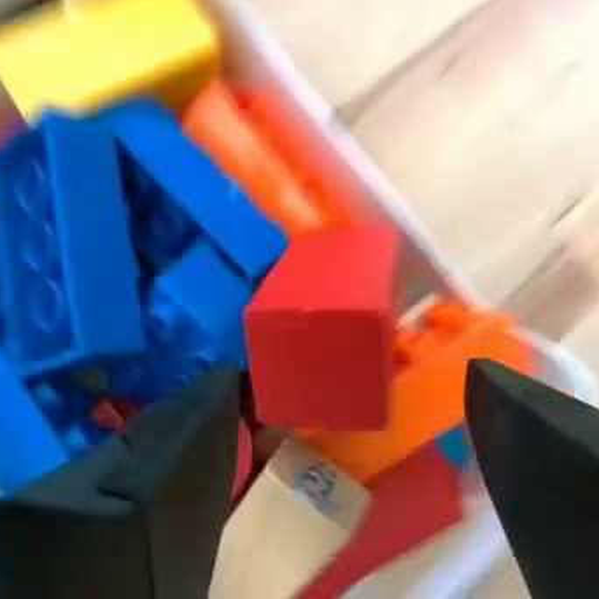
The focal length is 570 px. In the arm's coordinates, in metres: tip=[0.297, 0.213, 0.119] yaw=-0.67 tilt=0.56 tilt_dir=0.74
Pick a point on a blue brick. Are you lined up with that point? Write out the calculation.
Blue brick: pixel (202, 198)
Where the gripper would land: (339, 390)
Error right in the image ~ -0.034 m
Error up in the image ~ 0.054 m
Image right, in the arm's axes = (cos(yaw), sin(yaw)) = (cos(-0.67), sin(-0.67)) = (0.784, -0.621)
Image up, in the arm's axes = (-sin(yaw), cos(yaw)) = (0.621, 0.784)
Move = error right * image right + error up * image up = -0.034 * (0.784, -0.621) + 0.054 * (0.621, 0.784) = (0.007, 0.063) m
Goal = tip + move = (0.297, 0.213) + (0.007, 0.063) = (0.304, 0.276) m
Distance to move = sqrt(0.007**2 + 0.063**2) = 0.063 m
Lined up (within 0.02 m)? 0.063 >= 0.02, so no
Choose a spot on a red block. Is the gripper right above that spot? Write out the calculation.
Red block: pixel (319, 316)
Where the gripper would land: (339, 390)
Error right in the image ~ -0.005 m
Error up in the image ~ 0.015 m
Image right, in the arm's axes = (cos(yaw), sin(yaw)) = (cos(-0.67), sin(-0.67)) = (0.784, -0.621)
Image up, in the arm's axes = (-sin(yaw), cos(yaw)) = (0.621, 0.784)
Move = error right * image right + error up * image up = -0.005 * (0.784, -0.621) + 0.015 * (0.621, 0.784) = (0.005, 0.015) m
Goal = tip + move = (0.297, 0.213) + (0.005, 0.015) = (0.302, 0.228) m
Distance to move = sqrt(0.005**2 + 0.015**2) = 0.016 m
Lined up (within 0.02 m)? 0.016 < 0.02, so yes
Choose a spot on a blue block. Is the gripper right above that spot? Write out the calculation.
Blue block: pixel (67, 256)
Where the gripper would land: (339, 390)
Error right in the image ~ -0.063 m
Error up in the image ~ 0.032 m
Image right, in the arm's axes = (cos(yaw), sin(yaw)) = (cos(-0.67), sin(-0.67)) = (0.784, -0.621)
Image up, in the arm's axes = (-sin(yaw), cos(yaw)) = (0.621, 0.784)
Move = error right * image right + error up * image up = -0.063 * (0.784, -0.621) + 0.032 * (0.621, 0.784) = (-0.030, 0.064) m
Goal = tip + move = (0.297, 0.213) + (-0.030, 0.064) = (0.267, 0.277) m
Distance to move = sqrt((-0.030)**2 + 0.064**2) = 0.071 m
Lined up (within 0.02 m)? 0.071 >= 0.02, so no
